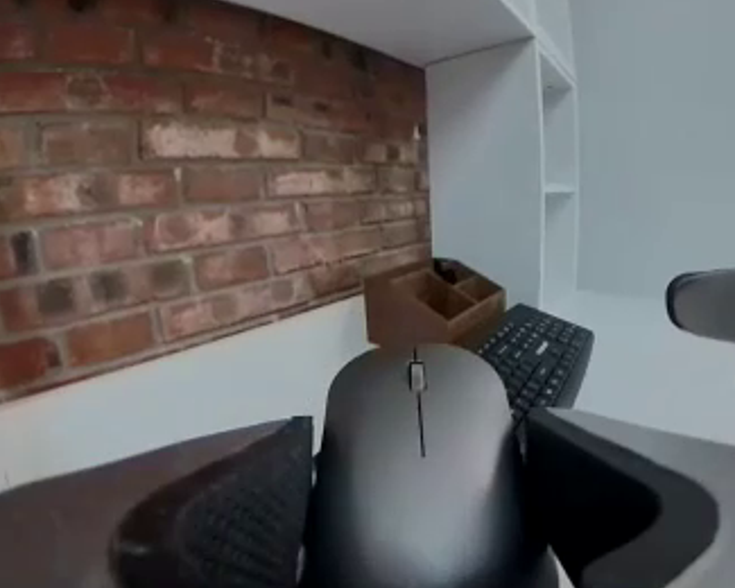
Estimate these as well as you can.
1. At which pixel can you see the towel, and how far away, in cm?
Not visible.
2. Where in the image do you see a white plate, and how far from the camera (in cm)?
No white plate in this image.
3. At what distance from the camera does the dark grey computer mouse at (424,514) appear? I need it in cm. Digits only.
7.8
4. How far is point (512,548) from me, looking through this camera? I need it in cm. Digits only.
7.3
